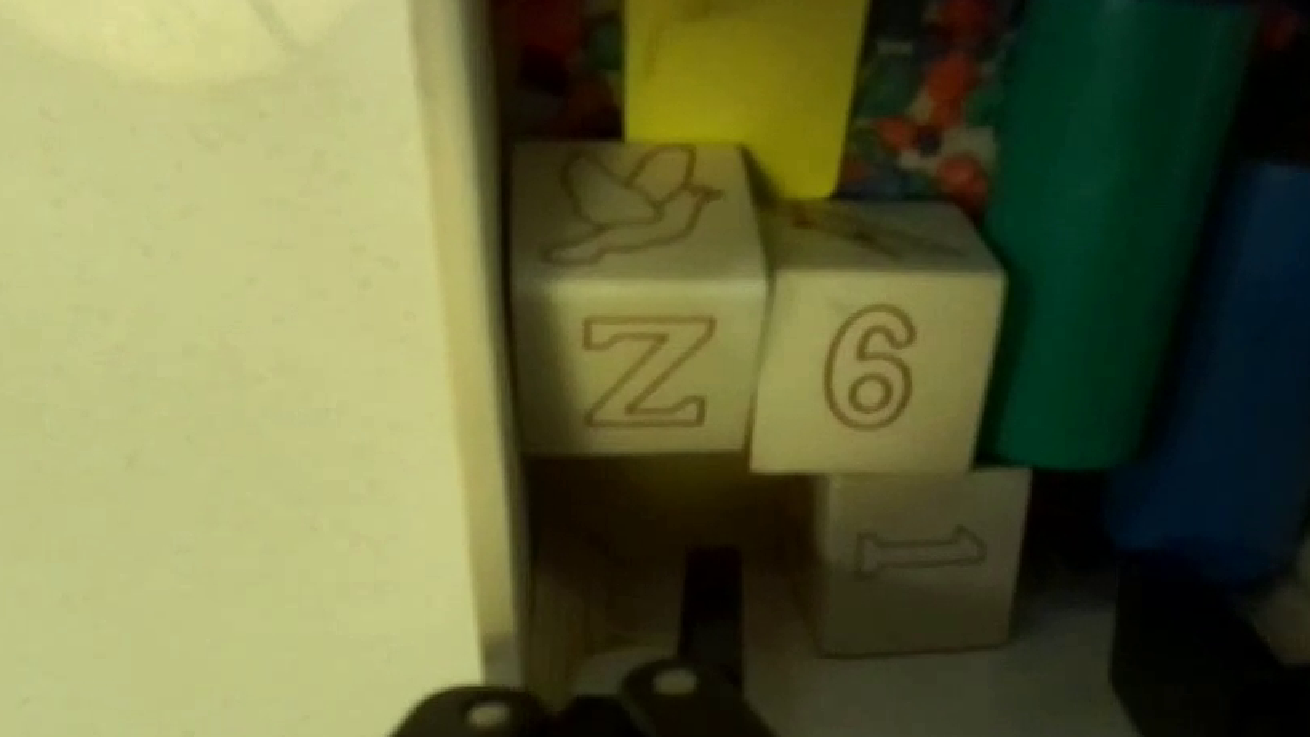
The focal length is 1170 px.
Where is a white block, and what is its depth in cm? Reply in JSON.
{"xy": [639, 290], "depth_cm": 13.1}
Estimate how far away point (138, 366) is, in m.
0.170
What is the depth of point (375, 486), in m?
0.184
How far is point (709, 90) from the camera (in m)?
0.148
